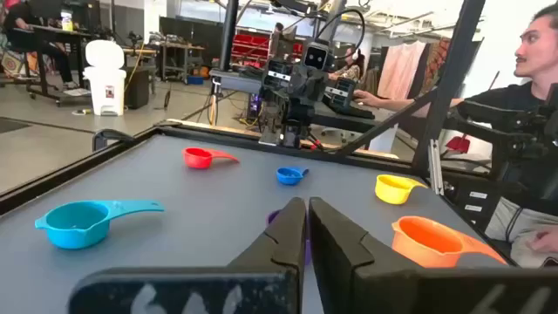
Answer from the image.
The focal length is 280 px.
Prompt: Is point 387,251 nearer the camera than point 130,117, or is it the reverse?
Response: Point 387,251

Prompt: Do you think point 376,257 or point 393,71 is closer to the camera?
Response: Point 376,257

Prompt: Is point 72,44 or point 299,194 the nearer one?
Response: Point 299,194

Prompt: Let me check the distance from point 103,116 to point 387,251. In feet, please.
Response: 13.7 feet

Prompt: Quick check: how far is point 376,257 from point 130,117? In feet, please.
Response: 13.6 feet

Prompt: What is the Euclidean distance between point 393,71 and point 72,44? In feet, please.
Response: 15.6 feet

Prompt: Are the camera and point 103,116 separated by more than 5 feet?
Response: Yes

